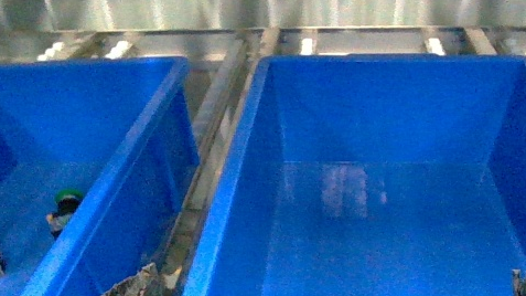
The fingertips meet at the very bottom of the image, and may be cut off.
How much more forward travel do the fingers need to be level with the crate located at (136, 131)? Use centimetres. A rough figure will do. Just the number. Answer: 38
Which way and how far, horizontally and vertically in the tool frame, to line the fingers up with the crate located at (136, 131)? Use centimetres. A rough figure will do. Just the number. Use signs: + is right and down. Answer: [-19, 12]
